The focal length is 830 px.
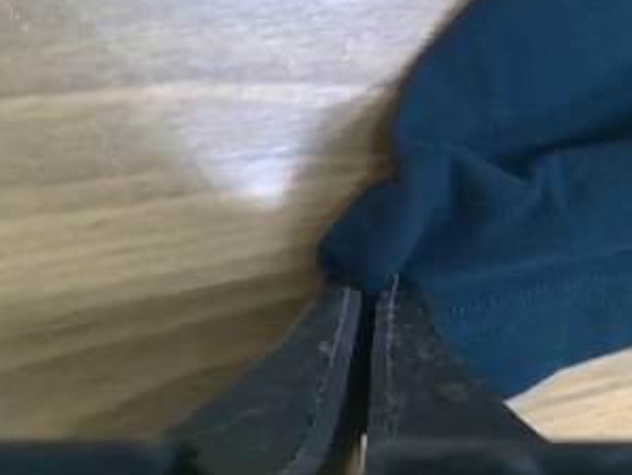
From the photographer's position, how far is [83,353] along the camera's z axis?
5.35 inches

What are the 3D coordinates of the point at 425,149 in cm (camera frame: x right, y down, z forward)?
(1.9, -1.6, 14.5)

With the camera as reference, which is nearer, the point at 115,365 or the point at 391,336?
the point at 391,336

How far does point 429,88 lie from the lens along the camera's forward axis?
145mm

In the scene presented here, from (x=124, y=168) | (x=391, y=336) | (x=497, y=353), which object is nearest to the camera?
(x=391, y=336)

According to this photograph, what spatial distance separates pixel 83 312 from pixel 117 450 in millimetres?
103

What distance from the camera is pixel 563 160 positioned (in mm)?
156

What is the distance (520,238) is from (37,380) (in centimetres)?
8.7

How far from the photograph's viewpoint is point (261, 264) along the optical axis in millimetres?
145

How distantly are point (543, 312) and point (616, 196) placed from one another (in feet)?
0.094

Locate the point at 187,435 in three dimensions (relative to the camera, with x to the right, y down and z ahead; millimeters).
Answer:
(-12, 19, 81)

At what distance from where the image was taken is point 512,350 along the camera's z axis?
169 mm

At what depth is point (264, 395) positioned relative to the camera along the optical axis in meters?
0.092

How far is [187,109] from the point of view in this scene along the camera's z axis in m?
0.133

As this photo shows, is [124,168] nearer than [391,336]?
No

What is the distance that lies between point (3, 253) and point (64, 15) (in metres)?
0.036

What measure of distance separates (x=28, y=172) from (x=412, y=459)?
10.4 cm

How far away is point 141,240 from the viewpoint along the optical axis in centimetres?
13.5

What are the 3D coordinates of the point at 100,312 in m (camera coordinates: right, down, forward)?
(-0.033, 0.012, 0.135)

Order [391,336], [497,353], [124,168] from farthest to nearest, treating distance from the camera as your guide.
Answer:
[497,353], [124,168], [391,336]

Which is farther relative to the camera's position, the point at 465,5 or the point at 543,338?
the point at 543,338

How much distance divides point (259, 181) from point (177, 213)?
0.015 m

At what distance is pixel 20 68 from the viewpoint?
12.1 centimetres
